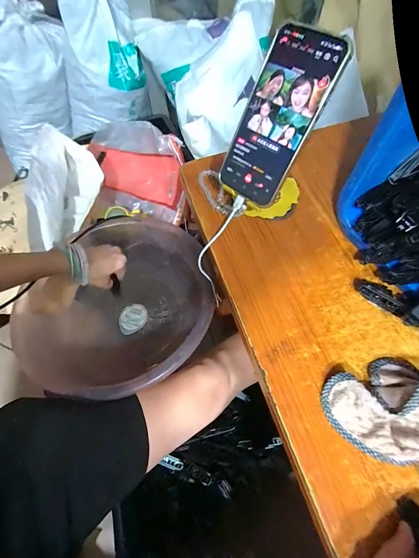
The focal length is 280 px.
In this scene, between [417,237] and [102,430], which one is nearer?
[417,237]

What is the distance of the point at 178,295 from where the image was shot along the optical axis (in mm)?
614

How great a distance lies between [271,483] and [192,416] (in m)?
0.28

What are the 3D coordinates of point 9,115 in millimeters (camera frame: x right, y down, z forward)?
(-671, -547, 935)

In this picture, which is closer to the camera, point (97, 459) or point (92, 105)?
point (97, 459)

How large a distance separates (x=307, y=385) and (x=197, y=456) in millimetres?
396

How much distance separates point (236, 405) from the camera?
61.8cm

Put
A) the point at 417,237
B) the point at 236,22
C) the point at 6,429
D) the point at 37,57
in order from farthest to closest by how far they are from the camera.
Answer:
1. the point at 37,57
2. the point at 236,22
3. the point at 6,429
4. the point at 417,237

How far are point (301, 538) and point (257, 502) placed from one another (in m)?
0.09

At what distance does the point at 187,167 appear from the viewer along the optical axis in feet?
1.38

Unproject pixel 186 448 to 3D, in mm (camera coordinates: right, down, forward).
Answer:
(-48, 346, 568)

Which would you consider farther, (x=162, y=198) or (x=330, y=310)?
(x=162, y=198)

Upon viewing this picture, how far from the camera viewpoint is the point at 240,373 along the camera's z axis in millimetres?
503

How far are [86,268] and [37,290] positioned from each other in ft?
0.80

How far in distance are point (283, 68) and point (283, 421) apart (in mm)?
356

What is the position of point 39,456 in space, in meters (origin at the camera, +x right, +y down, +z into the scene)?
(-0.233, 0.244, 0.384)

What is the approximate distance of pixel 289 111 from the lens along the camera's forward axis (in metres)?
0.30

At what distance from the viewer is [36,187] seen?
64.9cm

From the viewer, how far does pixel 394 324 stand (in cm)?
30.8

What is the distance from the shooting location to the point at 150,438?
0.41 metres

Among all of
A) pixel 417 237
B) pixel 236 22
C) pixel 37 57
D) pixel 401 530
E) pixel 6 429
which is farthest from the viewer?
pixel 37 57

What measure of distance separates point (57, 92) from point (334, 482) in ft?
4.01

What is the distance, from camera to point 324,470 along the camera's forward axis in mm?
249
